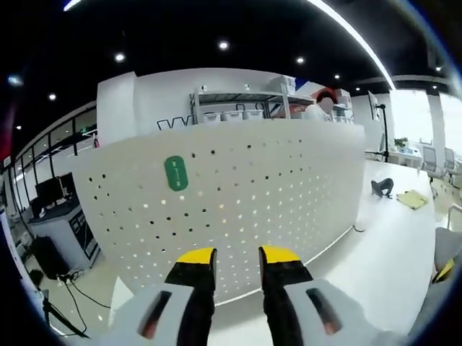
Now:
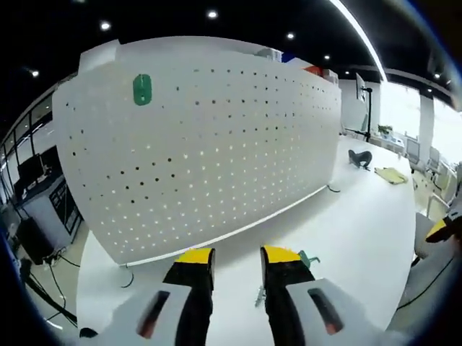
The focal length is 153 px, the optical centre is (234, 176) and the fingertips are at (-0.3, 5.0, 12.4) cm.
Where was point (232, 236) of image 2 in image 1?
[256, 292]
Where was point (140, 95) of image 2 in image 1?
[175, 180]
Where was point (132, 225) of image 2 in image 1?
[161, 271]
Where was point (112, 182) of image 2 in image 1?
[141, 231]
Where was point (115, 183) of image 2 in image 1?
[143, 232]
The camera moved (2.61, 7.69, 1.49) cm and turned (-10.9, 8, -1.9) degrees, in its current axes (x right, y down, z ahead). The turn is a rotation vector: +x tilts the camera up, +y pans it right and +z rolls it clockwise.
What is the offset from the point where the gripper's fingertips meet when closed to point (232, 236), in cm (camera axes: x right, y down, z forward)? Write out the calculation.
Same point in image 1: (256, 292)
Lens distortion: too large to triangulate
Estimated depth ≈ 33.5 cm
Right of the camera ≈ -0.5 cm
Down from the camera ≈ 13.8 cm
Offset = (right, down, depth) − fingertips = (-0.5, 13.8, 33.5) − (-0.3, 5.0, 12.4) = (-0.2, 8.8, 21.1) cm
Would closing now pinch that exact spot? no
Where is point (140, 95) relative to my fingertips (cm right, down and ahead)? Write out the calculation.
Same point in image 1: (175, 180)
Lens distortion: too large to triangulate
Estimated depth ≈ 15.5 cm
Right of the camera ≈ -12.7 cm
Down from the camera ≈ -10.9 cm
Offset = (right, down, depth) − fingertips = (-12.7, -10.9, 15.5) − (-0.3, 5.0, 12.4) = (-12.4, -15.9, 3.1) cm
Would closing now pinch that exact spot? no
